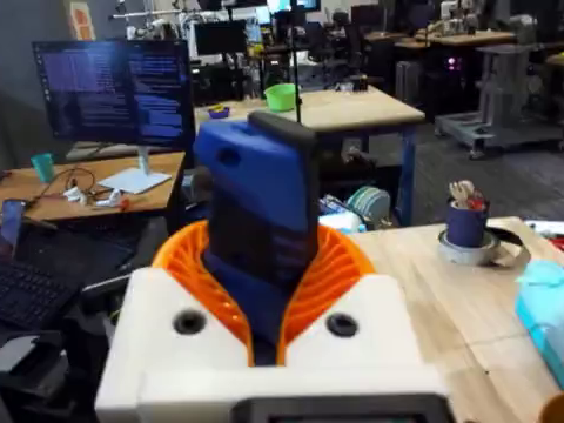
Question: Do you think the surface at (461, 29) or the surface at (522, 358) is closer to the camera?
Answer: the surface at (522, 358)

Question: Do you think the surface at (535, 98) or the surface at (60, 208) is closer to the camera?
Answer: the surface at (60, 208)

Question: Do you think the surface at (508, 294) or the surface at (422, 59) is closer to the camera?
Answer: the surface at (508, 294)

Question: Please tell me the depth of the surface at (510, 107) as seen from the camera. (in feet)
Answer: approximately 12.3 feet

